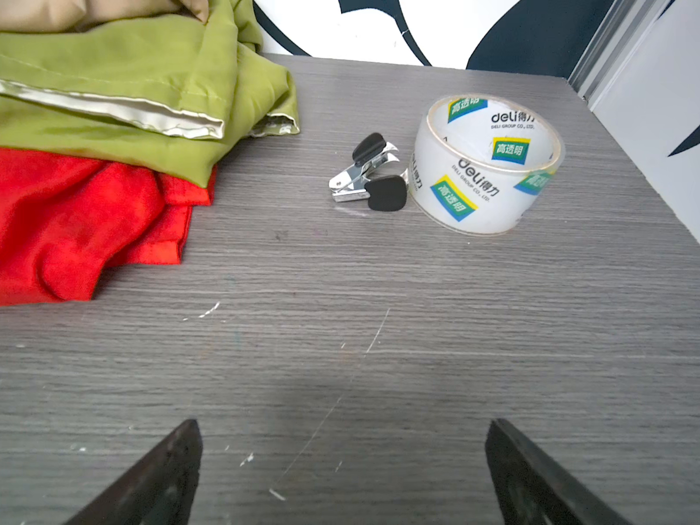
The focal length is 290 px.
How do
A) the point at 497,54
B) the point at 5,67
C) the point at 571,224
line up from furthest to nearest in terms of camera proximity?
the point at 497,54, the point at 571,224, the point at 5,67

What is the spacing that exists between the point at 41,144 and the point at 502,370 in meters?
0.272

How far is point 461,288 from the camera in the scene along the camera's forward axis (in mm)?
181

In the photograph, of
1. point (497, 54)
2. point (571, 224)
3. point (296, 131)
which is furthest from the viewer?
point (497, 54)

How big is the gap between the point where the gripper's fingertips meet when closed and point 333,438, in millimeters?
43

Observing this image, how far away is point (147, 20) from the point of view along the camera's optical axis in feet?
0.697

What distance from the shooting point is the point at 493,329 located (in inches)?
6.57

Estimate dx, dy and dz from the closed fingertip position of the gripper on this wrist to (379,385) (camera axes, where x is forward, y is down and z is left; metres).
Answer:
(0.050, 0.006, -0.016)

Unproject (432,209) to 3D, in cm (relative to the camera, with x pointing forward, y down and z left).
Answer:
(20.8, -3.5, -5.8)

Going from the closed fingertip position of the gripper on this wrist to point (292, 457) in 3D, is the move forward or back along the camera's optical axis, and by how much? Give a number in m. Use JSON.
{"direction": "forward", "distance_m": 0.031}

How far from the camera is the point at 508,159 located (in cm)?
23.1

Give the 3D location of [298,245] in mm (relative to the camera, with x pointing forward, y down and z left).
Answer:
(190, -10, 34)

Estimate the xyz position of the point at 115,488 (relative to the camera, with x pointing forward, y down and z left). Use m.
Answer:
(0.071, 0.052, 0.057)

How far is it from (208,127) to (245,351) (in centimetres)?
13.1

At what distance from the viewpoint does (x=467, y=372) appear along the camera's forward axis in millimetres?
152

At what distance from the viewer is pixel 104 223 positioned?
163mm

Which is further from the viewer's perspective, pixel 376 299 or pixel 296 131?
pixel 296 131

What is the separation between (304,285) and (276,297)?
17 mm

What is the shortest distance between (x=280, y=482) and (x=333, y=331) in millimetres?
66

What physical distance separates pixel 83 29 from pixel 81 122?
0.069m

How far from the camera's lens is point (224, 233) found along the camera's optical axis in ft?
0.625

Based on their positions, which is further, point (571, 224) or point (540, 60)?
point (540, 60)

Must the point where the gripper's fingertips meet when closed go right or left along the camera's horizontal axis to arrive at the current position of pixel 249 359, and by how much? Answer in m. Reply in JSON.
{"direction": "left", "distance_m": 0.049}

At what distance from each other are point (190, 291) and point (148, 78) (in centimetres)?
12.1

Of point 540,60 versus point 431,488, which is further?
point 540,60

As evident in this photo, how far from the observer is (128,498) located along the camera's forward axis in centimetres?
7.0

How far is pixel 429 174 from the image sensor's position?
19.8 cm
